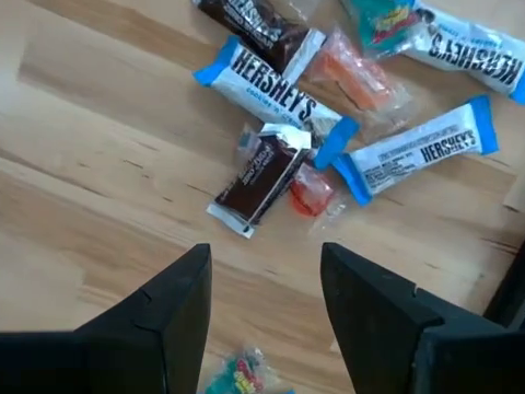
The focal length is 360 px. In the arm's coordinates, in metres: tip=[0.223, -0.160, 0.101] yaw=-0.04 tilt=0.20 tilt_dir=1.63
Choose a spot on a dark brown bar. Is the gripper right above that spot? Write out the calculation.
Dark brown bar: at (261, 180)
Going straight down, the gripper lands at: (259, 202)
Error right in the image ≈ 0.000 m
Error up in the image ≈ 0.013 m
Image right, in the arm's axes = (cos(yaw), sin(yaw)) = (cos(-0.04), sin(-0.04)) = (0.999, -0.040)
Image up, in the arm's axes = (-sin(yaw), cos(yaw)) = (0.040, 0.999)
Move = error right * image right + error up * image up = 0.000 * (0.999, -0.040) + 0.013 * (0.040, 0.999) = (0.001, 0.013) m
Goal = tip + move = (0.223, -0.160) + (0.001, 0.013) = (0.224, -0.147) m
Distance to move = sqrt(0.001^2 + 0.013^2) = 0.013 m
Lined up (within 0.02 m)? 0.013 < 0.02, so yes
